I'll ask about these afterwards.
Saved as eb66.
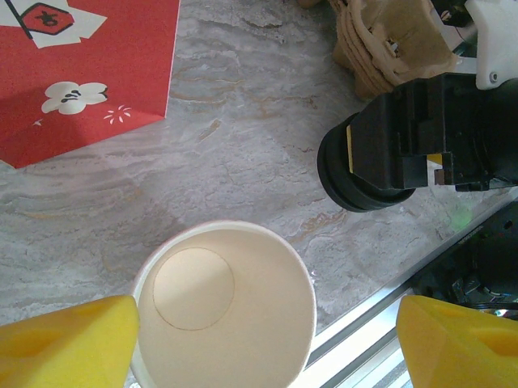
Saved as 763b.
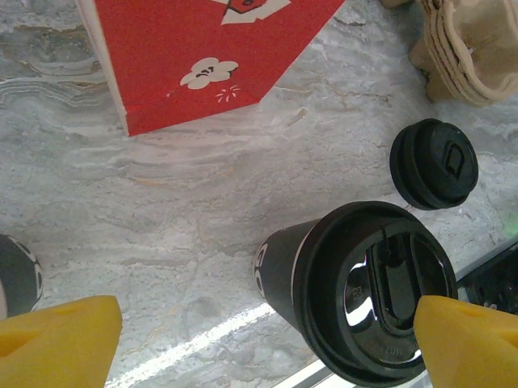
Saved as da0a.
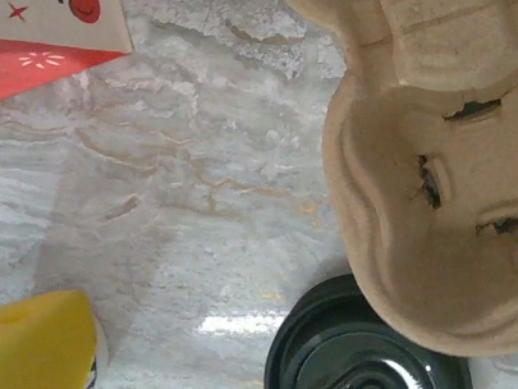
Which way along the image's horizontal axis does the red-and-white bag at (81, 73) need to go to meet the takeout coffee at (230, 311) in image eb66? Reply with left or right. Right
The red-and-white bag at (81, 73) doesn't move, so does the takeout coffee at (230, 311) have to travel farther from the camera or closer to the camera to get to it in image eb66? Closer
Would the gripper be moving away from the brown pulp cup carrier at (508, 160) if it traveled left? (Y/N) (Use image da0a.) Y
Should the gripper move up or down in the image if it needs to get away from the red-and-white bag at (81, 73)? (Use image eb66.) Down
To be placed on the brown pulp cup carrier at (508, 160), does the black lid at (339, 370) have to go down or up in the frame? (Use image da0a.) Up
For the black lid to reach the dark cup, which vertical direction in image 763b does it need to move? Down
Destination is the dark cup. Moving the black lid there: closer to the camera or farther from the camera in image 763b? Closer
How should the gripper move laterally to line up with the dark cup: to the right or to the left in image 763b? Right
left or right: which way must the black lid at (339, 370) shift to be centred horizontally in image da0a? Left
